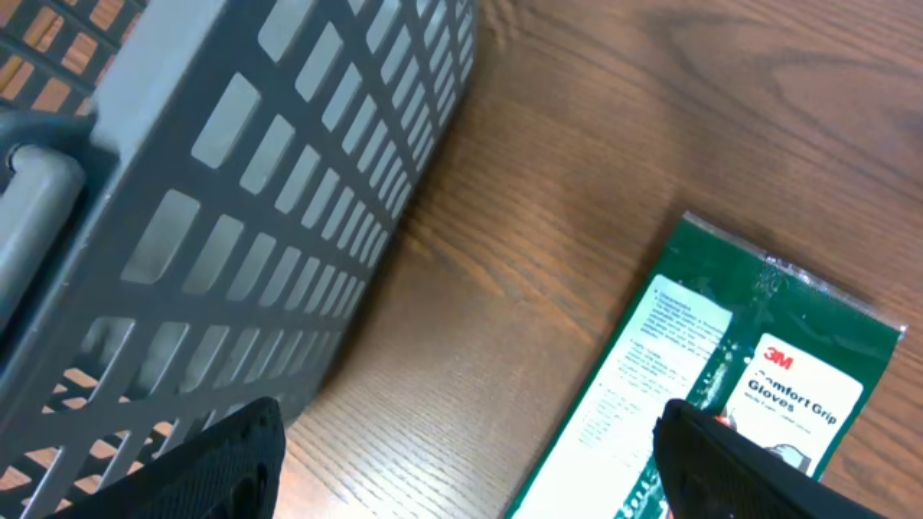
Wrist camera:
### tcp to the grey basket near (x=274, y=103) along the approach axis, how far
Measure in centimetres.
9.1 cm

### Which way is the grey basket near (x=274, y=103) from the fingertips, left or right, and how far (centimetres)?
Left: 6.2 cm

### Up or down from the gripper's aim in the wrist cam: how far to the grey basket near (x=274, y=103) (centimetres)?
Up: 5.1 cm

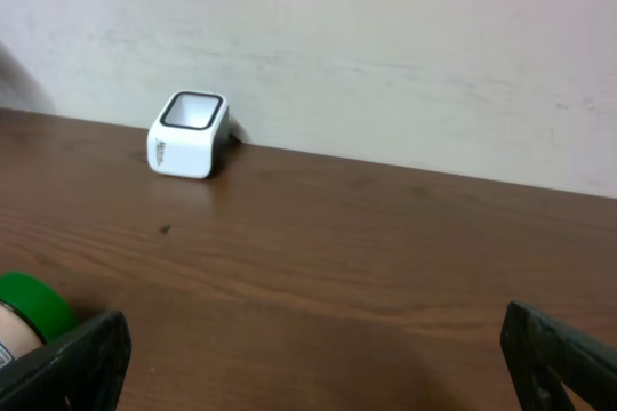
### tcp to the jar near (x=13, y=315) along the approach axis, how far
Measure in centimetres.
9.5 cm

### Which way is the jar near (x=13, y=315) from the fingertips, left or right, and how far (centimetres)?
Left: 17.3 cm

